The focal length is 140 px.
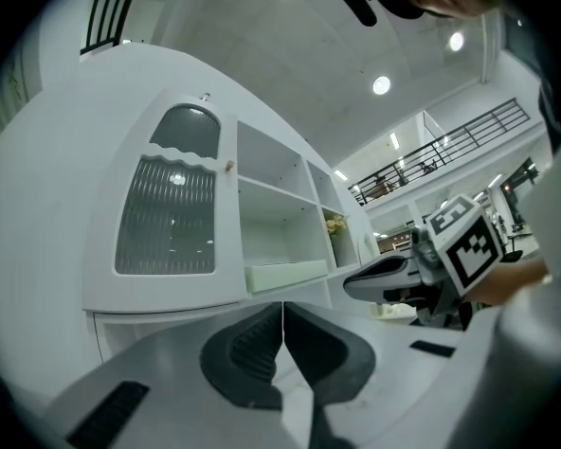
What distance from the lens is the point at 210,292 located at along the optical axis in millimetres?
227

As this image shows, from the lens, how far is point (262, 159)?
72.0 cm

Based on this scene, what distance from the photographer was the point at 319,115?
3.894 meters

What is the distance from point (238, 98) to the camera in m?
1.057

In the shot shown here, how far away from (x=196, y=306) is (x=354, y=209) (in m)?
2.129

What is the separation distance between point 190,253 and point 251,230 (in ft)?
1.347

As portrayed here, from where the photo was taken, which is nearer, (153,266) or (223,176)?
(153,266)

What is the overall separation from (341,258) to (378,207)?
10.853 feet

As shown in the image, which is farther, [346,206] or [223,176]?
[346,206]

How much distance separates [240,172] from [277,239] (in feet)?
1.321

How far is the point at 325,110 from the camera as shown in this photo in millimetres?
3749

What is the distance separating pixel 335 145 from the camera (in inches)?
184.50

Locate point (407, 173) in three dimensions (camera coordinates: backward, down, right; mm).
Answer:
(-3784, -1754, 4285)

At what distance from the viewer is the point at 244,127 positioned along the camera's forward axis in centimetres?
53.3

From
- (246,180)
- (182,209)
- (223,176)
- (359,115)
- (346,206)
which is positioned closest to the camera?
(182,209)

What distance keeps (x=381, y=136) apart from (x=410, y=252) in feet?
20.229

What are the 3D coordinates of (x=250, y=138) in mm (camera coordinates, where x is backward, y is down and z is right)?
(-590, -392, -135)

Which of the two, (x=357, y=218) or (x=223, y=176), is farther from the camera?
(x=357, y=218)

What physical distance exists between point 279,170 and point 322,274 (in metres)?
0.623

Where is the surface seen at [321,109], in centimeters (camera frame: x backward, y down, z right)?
(-372.6, -364.0, 129.2)

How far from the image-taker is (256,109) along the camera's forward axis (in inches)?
46.51

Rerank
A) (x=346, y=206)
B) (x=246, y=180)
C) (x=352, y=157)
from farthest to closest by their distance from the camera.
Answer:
(x=352, y=157), (x=346, y=206), (x=246, y=180)

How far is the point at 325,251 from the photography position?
576 mm
